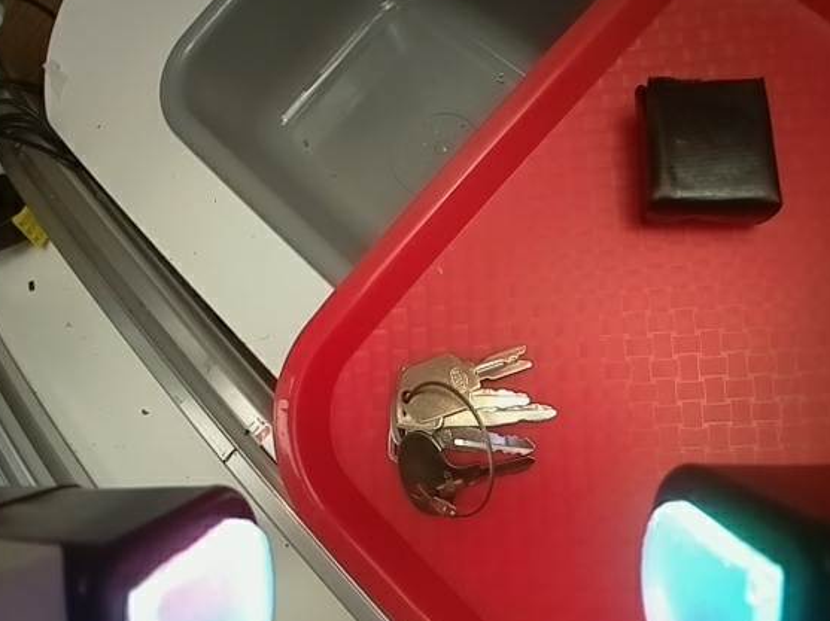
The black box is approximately 1.7 inches in width.
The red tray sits 6.8 inches from the camera.
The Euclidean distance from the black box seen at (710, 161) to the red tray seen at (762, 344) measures 2.7 inches.
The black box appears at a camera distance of 6.4 inches.
